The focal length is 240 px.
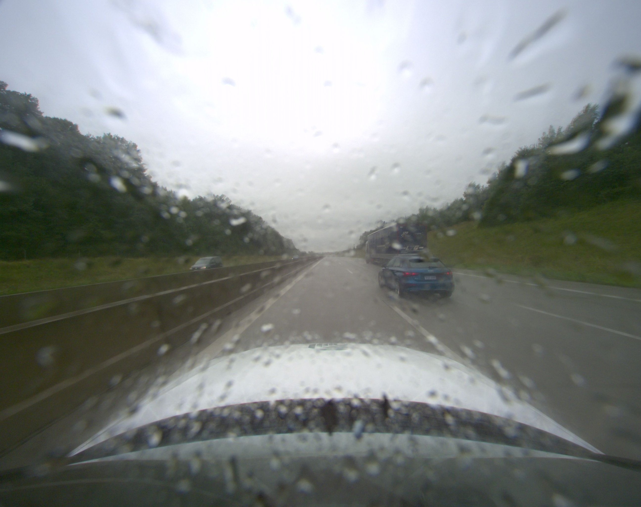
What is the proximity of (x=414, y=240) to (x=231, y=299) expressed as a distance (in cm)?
1609

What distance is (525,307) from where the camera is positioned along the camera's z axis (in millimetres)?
6419

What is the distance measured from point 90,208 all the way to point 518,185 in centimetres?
6278

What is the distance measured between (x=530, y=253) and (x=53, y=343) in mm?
26990

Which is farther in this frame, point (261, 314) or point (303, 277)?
point (303, 277)

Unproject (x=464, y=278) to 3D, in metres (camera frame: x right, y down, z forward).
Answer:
(3.50, 0.64, 6.00)

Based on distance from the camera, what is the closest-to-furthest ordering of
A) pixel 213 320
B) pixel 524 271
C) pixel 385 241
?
1. pixel 213 320
2. pixel 524 271
3. pixel 385 241

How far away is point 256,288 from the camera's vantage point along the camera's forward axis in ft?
28.8

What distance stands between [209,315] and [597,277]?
15826 mm

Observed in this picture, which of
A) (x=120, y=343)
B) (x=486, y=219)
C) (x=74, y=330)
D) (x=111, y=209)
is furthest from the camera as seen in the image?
(x=111, y=209)

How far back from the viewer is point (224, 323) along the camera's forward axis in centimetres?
541

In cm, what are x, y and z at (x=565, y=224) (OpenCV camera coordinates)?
(2198, -250, 2189)

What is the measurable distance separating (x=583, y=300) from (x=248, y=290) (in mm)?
10155

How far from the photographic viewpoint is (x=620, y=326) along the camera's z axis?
468cm

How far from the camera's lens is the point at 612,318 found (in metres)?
5.19

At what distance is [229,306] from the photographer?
241 inches

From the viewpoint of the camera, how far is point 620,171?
68.6ft

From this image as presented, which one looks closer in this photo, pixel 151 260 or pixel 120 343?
pixel 120 343

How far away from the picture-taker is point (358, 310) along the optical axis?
6363 mm

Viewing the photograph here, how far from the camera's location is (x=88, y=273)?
25.9 meters

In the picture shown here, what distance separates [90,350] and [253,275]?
5829 millimetres

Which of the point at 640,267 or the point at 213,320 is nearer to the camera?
the point at 213,320

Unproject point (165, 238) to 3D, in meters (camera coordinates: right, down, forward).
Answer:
(-37.36, -3.09, 56.04)
